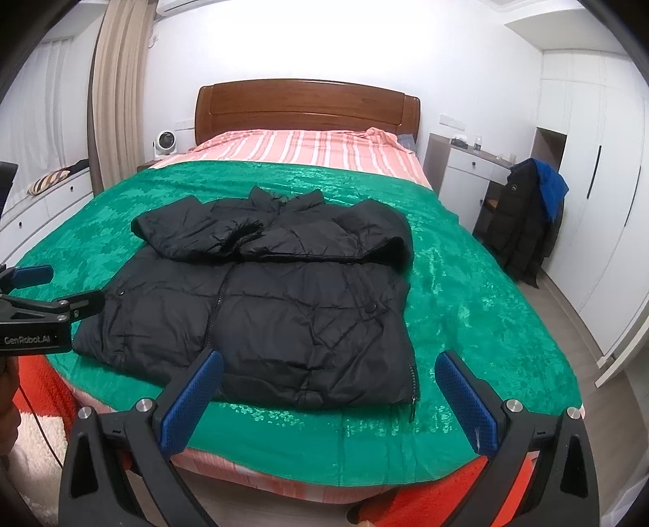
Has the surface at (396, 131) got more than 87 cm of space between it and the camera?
Yes.
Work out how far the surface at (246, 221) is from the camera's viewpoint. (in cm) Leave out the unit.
40.7
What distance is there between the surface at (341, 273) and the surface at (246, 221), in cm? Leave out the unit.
18.5
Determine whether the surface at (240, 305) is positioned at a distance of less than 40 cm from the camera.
Yes.
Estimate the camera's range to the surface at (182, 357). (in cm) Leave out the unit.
25.3
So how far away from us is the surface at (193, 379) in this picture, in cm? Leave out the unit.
8.0
